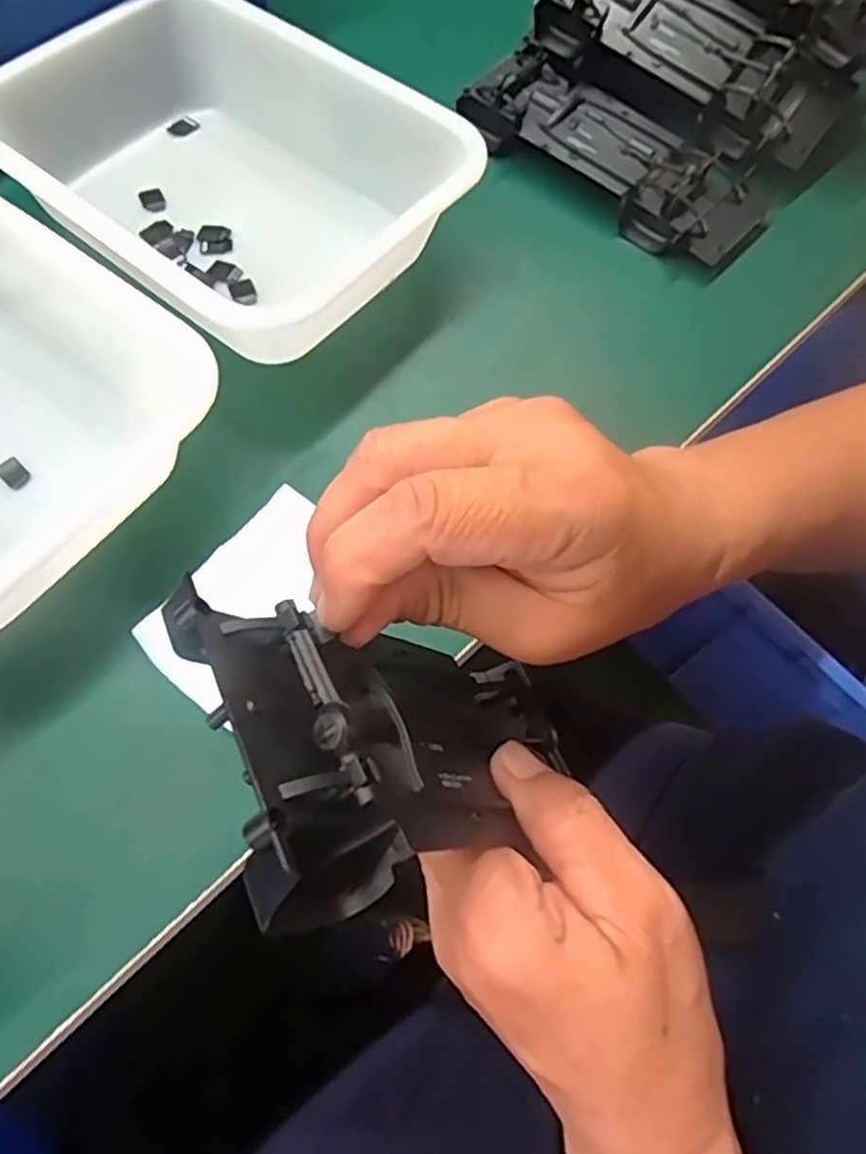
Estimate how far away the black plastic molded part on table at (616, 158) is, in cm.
45.3
